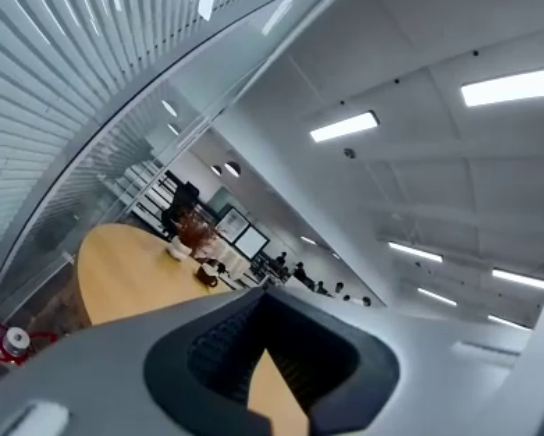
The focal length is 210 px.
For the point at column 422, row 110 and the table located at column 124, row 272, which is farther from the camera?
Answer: the point at column 422, row 110
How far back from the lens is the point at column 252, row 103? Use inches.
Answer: roughly 143.3 in
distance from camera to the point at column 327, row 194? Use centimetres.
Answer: roughly 489.2 cm
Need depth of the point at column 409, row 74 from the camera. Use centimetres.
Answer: roughly 206.3 cm
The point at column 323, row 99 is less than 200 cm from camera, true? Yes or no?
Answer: no
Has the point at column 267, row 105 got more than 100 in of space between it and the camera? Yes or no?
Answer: yes
